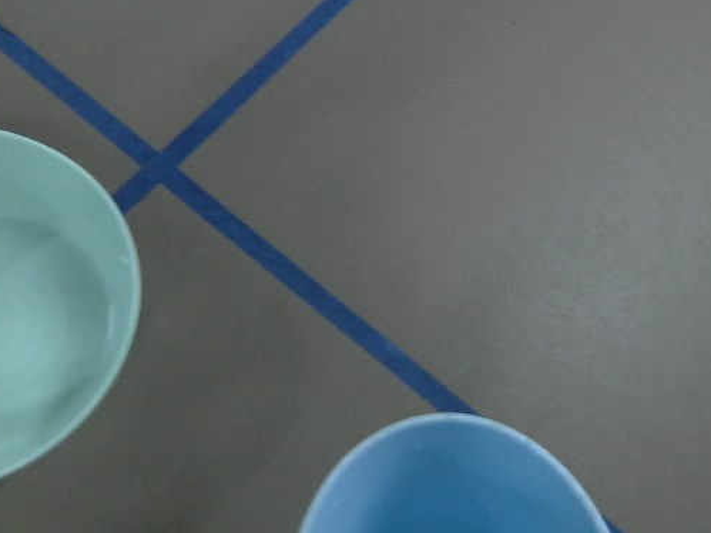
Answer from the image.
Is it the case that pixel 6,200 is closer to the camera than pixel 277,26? yes
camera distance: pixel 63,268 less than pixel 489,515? no
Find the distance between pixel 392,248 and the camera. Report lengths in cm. 28.2
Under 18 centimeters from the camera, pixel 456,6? no
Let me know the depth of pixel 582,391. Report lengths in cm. 28.1
